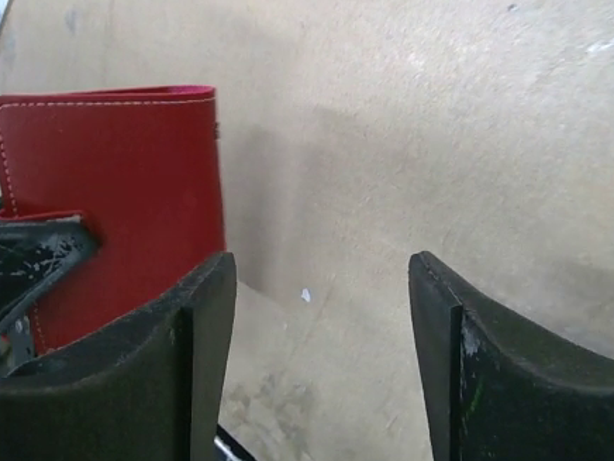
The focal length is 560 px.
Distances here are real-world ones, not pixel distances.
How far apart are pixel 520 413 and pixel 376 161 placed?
0.488ft

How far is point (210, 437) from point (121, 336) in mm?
43

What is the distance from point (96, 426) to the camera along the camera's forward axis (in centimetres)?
6.2

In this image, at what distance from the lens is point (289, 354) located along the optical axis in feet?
0.836

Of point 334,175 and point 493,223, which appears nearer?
point 493,223

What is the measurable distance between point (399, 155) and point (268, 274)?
90mm

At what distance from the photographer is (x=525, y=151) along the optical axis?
16.9 cm

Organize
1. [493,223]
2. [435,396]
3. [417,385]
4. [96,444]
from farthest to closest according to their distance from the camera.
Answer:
[417,385] → [493,223] → [435,396] → [96,444]

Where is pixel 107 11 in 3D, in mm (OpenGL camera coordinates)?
(-119, 130, -326)

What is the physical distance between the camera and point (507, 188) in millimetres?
174

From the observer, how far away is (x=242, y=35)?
249mm

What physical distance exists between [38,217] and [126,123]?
0.148 ft

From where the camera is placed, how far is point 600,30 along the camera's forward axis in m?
0.149

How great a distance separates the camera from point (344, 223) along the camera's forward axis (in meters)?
0.223

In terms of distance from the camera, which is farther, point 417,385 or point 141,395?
point 417,385

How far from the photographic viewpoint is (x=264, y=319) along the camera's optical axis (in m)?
0.264

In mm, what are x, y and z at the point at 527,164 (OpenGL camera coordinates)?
(69, 21, -169)

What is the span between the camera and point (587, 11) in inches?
5.94

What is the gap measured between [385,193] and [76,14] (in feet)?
0.858

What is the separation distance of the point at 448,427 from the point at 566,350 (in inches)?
1.34

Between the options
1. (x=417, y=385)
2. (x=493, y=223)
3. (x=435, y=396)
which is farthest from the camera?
(x=417, y=385)

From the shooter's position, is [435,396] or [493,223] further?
[493,223]

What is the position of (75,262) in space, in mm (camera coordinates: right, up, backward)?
(-83, -12, -202)
